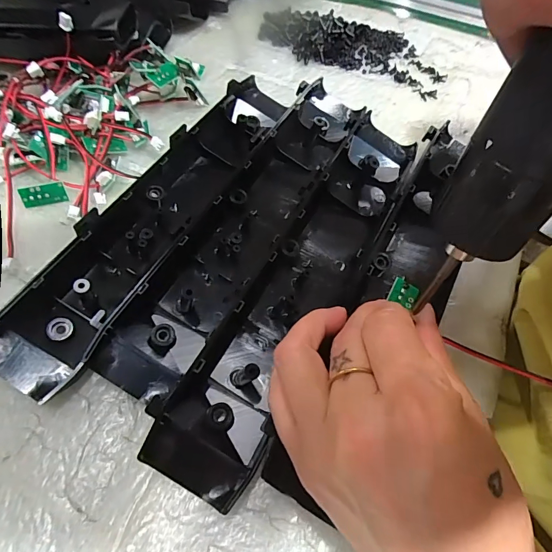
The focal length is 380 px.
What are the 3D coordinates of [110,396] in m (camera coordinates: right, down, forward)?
(-0.087, 0.063, 0.199)

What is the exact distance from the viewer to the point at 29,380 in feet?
0.634

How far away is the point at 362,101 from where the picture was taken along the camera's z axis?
34.4 centimetres

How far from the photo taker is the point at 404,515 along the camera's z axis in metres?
0.120

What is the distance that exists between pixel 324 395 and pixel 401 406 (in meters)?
0.034

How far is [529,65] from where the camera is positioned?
0.365 feet

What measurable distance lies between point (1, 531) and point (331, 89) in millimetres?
379

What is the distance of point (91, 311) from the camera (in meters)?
0.221

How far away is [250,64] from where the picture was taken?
0.366 metres

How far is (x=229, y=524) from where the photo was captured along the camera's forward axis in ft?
0.566

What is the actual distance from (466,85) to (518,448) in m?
0.308

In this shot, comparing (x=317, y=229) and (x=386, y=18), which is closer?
(x=317, y=229)

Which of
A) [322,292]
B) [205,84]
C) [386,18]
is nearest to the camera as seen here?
[322,292]

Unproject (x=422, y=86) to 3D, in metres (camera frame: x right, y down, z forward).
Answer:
(0.135, -0.174, 0.352)

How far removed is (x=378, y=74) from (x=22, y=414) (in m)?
0.386

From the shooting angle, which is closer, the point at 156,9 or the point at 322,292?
the point at 322,292

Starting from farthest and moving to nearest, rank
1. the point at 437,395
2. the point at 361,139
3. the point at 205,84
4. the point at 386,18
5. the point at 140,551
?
the point at 386,18 > the point at 205,84 > the point at 361,139 > the point at 140,551 > the point at 437,395

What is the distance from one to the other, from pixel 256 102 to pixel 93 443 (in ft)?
0.887

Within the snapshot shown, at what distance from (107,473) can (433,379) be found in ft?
0.514

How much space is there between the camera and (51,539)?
0.551 feet

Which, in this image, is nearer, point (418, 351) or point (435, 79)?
point (418, 351)

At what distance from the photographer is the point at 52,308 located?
21.4 cm

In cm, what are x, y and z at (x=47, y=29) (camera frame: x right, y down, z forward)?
(-18.6, -20.1, 31.1)
